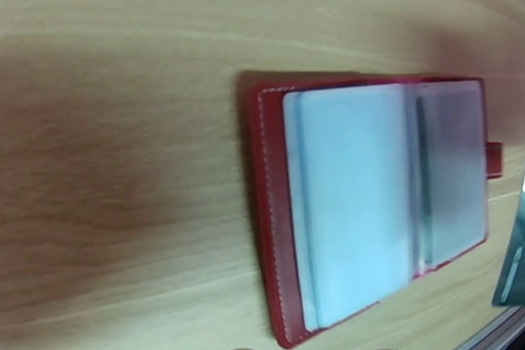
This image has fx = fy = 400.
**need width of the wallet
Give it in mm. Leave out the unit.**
100

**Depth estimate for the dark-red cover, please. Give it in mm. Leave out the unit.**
133

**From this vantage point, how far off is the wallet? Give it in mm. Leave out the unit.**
163

